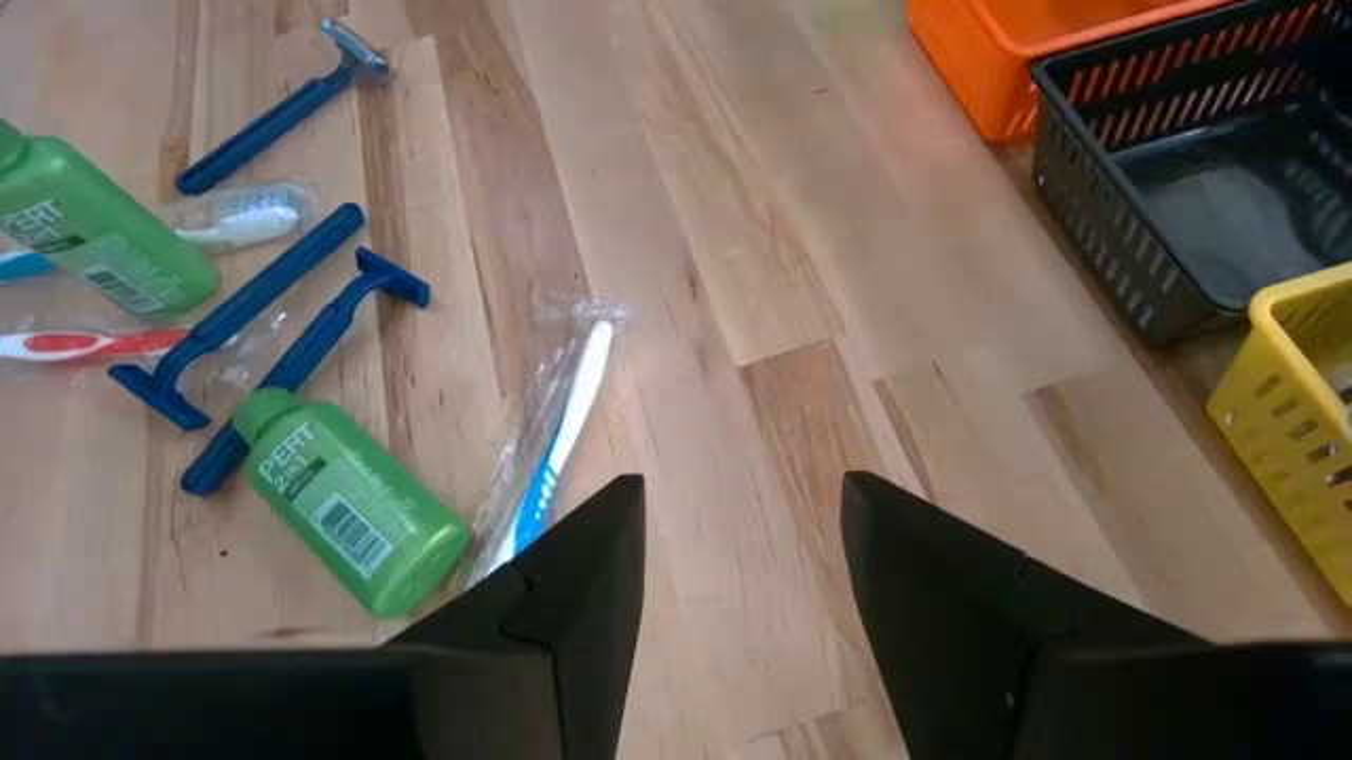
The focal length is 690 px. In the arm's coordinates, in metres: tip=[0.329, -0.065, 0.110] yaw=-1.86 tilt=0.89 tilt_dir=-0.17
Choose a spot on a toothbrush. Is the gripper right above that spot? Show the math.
Toothbrush: at (34, 347)
Where the gripper would land: (775, 629)
Error right in the image ~ -0.304 m
Error up in the image ~ 0.112 m
Image right, in the arm's axes = (cos(yaw), sin(yaw)) = (cos(-1.86), sin(-1.86)) = (-0.285, -0.958)
Image up, in the arm's axes = (-sin(yaw), cos(yaw)) = (0.958, -0.285)
Move = error right * image right + error up * image up = -0.304 * (-0.285, -0.958) + 0.112 * (0.958, -0.285) = (0.194, 0.259) m
Target = tip + move = (0.329, -0.065) + (0.194, 0.259) = (0.523, 0.194) m
Length of the move = sqrt(0.194**2 + 0.259**2) = 0.324 m
Lined up (within 0.02 m)? 0.324 >= 0.02, so no
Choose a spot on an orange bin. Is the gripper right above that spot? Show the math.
Orange bin: at (983, 34)
Where the gripper would land: (775, 629)
Error right in the image ~ 0.089 m
Error up in the image ~ 0.201 m
Image right, in the arm's axes = (cos(yaw), sin(yaw)) = (cos(-1.86), sin(-1.86)) = (-0.285, -0.958)
Image up, in the arm's axes = (-sin(yaw), cos(yaw)) = (0.958, -0.285)
Move = error right * image right + error up * image up = 0.089 * (-0.285, -0.958) + 0.201 * (0.958, -0.285) = (0.167, -0.143) m
Target = tip + move = (0.329, -0.065) + (0.167, -0.143) = (0.496, -0.208) m
Length of the move = sqrt(0.167**2 + (-0.143)**2) = 0.220 m
Lined up (within 0.02 m)? 0.220 >= 0.02, so no
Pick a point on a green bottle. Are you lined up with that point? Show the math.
Green bottle: at (387, 539)
Where the gripper would land: (775, 629)
Error right in the image ~ -0.119 m
Error up in the image ~ 0.023 m
Image right, in the arm's axes = (cos(yaw), sin(yaw)) = (cos(-1.86), sin(-1.86)) = (-0.285, -0.958)
Image up, in the arm's axes = (-sin(yaw), cos(yaw)) = (0.958, -0.285)
Move = error right * image right + error up * image up = -0.119 * (-0.285, -0.958) + 0.023 * (0.958, -0.285) = (0.056, 0.107) m
Target = tip + move = (0.329, -0.065) + (0.056, 0.107) = (0.385, 0.042) m
Length of the move = sqrt(0.056**2 + 0.107**2) = 0.121 m
Lined up (within 0.02 m)? 0.121 >= 0.02, so no
